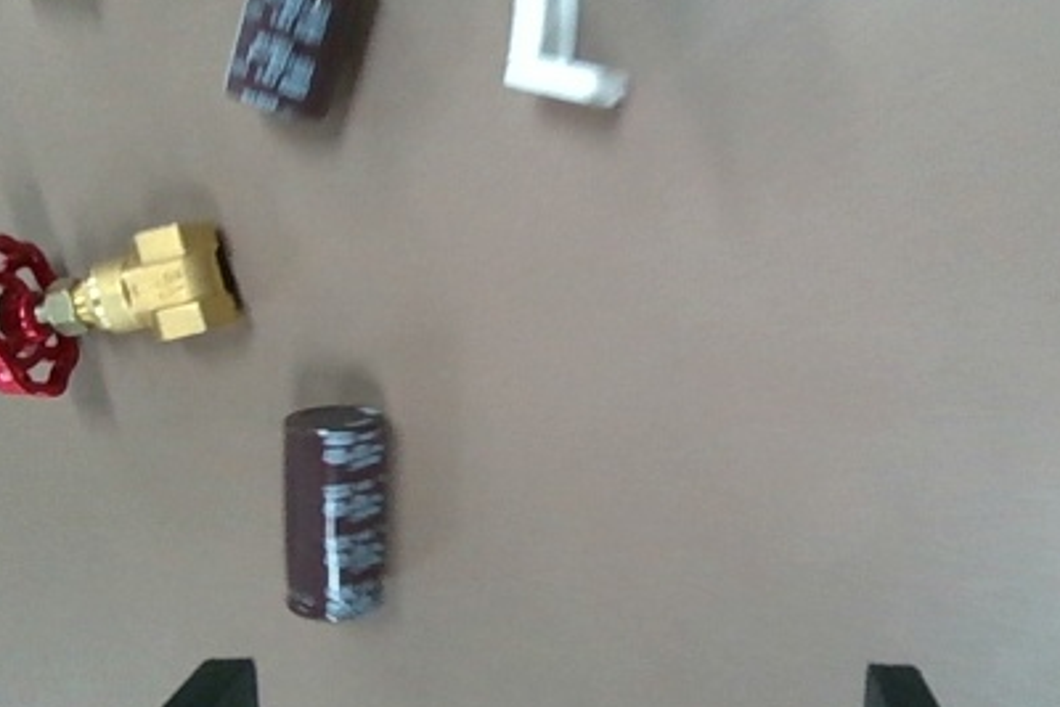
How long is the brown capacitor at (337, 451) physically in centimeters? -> 6.6
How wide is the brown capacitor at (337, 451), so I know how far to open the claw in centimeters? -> 3.1
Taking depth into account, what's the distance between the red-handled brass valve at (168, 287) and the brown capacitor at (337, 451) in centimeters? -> 7.3
